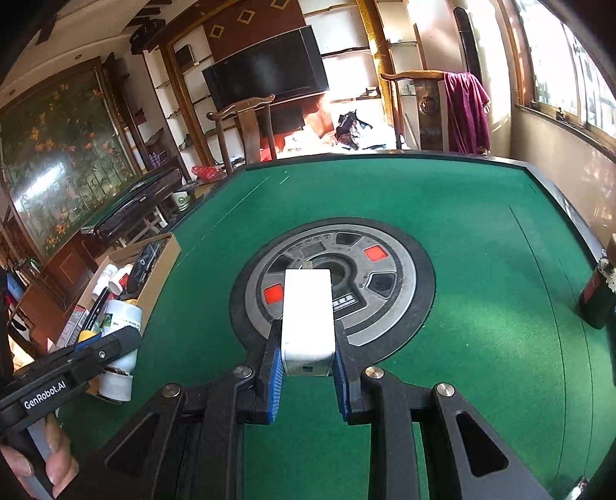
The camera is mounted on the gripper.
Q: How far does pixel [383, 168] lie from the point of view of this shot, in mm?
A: 453 mm
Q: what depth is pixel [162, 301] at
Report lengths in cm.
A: 30.3 cm
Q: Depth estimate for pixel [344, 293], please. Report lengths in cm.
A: 23.5 cm
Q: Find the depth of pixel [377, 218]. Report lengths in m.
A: 0.321 m
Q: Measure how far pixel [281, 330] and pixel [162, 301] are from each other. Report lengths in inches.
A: 11.1 in
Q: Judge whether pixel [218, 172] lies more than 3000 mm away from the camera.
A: nope
